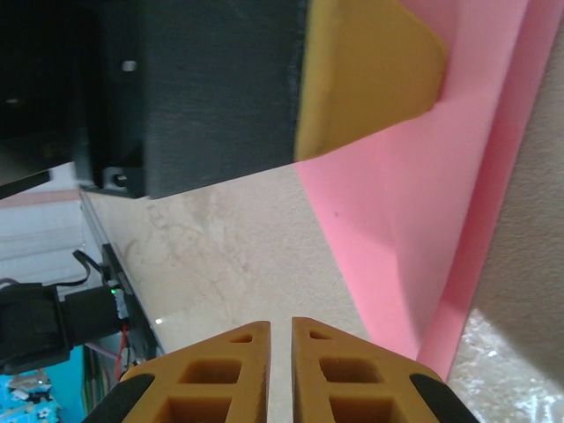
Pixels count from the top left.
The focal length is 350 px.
Prompt: What distance separates the paper at <441, 220> from the camera?
[A] 9.9 cm
[B] 6.0 cm
Response: A

Prompt: What distance separates the surface at <229, 163> from the camera?
[A] 3.4 cm
[B] 4.9 cm
[C] 7.0 cm
Response: C

Prompt: What distance separates the surface at <378, 71> from the camera?
[A] 6.7 cm
[B] 3.3 cm
Response: A

Prompt: What distance separates the surface at <423, 297> from the camera?
[A] 41.7 cm
[B] 82.2 cm
[C] 21.1 cm
[D] 10.7 cm
Response: D

Prompt: What distance separates the surface at <348, 156> from the camera?
[A] 19.7 cm
[B] 7.6 cm
[C] 31.7 cm
[D] 12.2 cm
Response: D

Prompt: What distance separates the surface at <57, 268> from the camera?
[A] 116.0 cm
[B] 43.0 cm
[C] 70.6 cm
[D] 190.4 cm
Response: C

